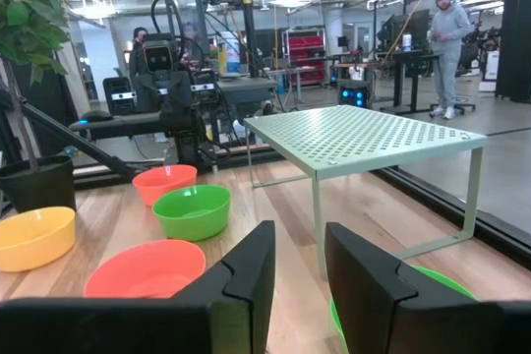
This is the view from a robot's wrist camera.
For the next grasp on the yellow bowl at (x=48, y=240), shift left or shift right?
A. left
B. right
A. left
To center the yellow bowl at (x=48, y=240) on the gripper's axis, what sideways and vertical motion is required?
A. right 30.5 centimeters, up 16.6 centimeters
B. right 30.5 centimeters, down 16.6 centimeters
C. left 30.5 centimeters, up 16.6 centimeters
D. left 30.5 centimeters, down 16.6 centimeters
D. left 30.5 centimeters, down 16.6 centimeters
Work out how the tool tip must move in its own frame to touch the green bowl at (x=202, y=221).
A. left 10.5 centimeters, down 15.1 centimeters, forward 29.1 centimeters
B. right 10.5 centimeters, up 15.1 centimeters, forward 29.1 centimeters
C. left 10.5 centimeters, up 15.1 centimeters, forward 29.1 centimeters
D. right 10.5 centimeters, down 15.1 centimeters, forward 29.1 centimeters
A. left 10.5 centimeters, down 15.1 centimeters, forward 29.1 centimeters
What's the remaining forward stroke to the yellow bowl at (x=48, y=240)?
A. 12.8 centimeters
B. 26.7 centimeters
B. 26.7 centimeters
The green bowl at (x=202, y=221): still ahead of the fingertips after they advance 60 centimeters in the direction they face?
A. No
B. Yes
A. No
